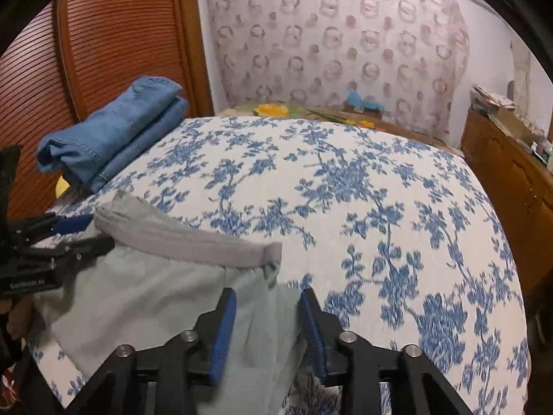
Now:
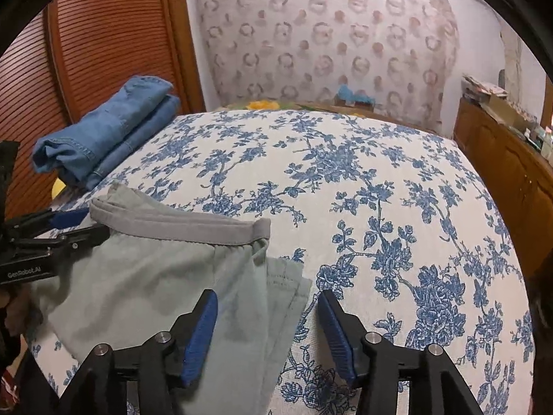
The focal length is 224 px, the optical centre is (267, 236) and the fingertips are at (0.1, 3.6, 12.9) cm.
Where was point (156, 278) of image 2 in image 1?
[163, 298]
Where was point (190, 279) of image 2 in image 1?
[197, 301]
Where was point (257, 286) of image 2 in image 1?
[267, 310]
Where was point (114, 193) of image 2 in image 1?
[119, 201]
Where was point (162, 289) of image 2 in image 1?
[170, 311]
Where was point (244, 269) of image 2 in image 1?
[255, 293]
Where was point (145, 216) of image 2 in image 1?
[152, 230]
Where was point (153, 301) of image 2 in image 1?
[160, 321]
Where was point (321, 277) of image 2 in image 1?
[328, 304]
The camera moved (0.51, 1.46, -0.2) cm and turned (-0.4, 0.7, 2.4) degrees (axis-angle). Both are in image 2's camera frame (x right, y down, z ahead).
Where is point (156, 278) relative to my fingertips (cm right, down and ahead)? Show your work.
In image 1: (163, 298)
Lens distortion: too large to triangulate
Depth by eye: about 13.0 cm
Right of the camera: about -7.2 cm
Down from the camera: about 2.7 cm
Offset = (right, down, depth) - fingertips = (-7.2, 2.7, 13.0) - (0.1, 3.6, 12.9) = (-7.3, -0.9, 0.1) cm
Between the fingers? no
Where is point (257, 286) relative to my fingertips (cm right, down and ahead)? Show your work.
In image 1: (267, 310)
Lens distortion: too large to triangulate
Depth by eye: about 12.3 cm
Right of the camera = (x - centre x) * depth / focal length = (257 - 267) * 12.3 / 224 = -0.5 cm
Down from the camera = (y - centre y) * depth / focal length = (286 - 236) * 12.3 / 224 = 2.7 cm
Offset = (right, down, depth) - fingertips = (-0.5, 2.7, 12.3) - (0.1, 3.6, 12.9) = (-0.6, -0.9, -0.6) cm
Between the fingers? yes
